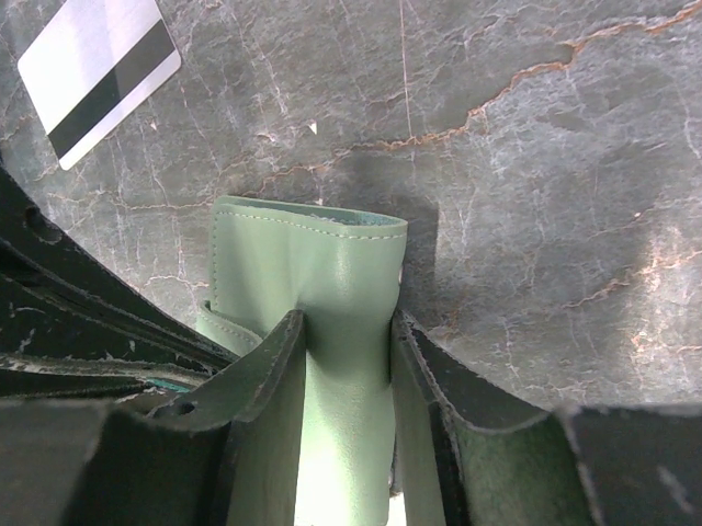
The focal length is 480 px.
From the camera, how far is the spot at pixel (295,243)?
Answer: 140 millimeters
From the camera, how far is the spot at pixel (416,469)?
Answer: 86 millimeters
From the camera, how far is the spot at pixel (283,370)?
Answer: 94 millimeters
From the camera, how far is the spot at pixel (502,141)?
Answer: 129 millimeters
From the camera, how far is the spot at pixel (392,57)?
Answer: 138 millimeters
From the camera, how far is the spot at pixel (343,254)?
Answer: 130 millimeters
